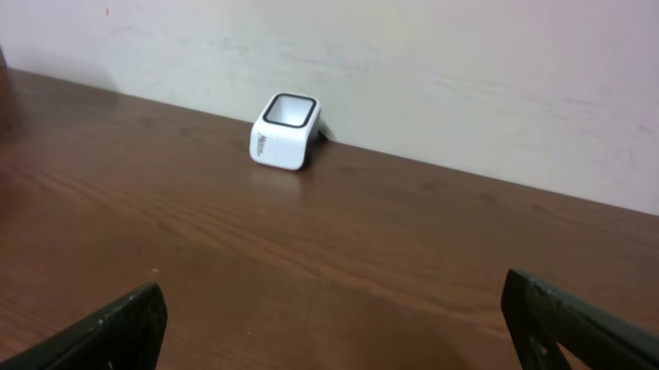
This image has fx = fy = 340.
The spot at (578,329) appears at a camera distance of 0.068 metres.
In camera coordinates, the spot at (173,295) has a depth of 0.296 metres.
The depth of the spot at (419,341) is 0.284 metres.
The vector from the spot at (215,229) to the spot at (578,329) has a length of 0.360 metres.
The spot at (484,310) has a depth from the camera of 0.322 metres.
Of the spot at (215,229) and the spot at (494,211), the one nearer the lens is the spot at (215,229).
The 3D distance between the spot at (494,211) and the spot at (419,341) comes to 0.278 metres.
